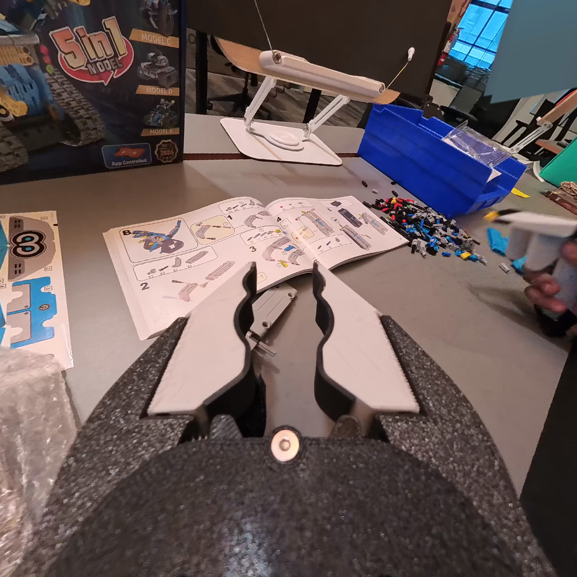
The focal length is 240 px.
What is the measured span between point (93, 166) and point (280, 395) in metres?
0.319

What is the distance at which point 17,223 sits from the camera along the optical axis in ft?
0.691

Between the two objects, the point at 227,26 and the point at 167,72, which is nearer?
the point at 167,72

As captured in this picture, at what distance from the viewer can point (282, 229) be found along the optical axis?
28.6 centimetres

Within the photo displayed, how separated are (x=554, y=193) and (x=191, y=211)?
1198 millimetres

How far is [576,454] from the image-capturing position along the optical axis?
0.195 metres

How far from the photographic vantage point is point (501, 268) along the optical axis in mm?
403

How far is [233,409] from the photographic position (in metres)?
0.071

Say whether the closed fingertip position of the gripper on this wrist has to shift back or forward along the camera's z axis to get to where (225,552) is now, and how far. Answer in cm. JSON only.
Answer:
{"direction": "back", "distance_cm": 11.4}

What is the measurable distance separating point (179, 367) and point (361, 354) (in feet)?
0.186

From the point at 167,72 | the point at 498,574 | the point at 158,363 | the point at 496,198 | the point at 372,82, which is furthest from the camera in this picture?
the point at 496,198

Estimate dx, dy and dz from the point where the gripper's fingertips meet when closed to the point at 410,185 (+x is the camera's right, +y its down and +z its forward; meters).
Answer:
(0.255, -0.202, 0.355)

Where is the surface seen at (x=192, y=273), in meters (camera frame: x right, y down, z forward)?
(-0.087, -0.013, 0.220)

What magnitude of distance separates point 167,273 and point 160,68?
0.219 meters

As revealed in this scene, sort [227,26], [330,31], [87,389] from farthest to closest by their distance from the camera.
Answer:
1. [330,31]
2. [227,26]
3. [87,389]

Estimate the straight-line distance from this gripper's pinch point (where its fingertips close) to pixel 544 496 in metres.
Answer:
0.244

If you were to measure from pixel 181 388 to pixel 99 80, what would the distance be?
31.0 centimetres

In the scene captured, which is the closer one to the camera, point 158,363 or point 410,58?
point 158,363

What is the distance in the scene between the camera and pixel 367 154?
0.560 m

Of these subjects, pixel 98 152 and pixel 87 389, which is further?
pixel 98 152

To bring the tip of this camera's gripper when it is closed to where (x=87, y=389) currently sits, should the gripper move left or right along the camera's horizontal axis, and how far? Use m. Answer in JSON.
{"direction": "left", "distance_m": 0.124}

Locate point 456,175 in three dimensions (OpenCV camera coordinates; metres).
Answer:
(0.300, -0.203, 0.433)

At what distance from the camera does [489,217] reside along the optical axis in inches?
10.92

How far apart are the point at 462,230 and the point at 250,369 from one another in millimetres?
491

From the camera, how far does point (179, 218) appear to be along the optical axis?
0.853 ft

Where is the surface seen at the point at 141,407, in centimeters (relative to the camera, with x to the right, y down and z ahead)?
(-3.8, 3.1, 6.2)

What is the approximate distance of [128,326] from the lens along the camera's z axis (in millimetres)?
181
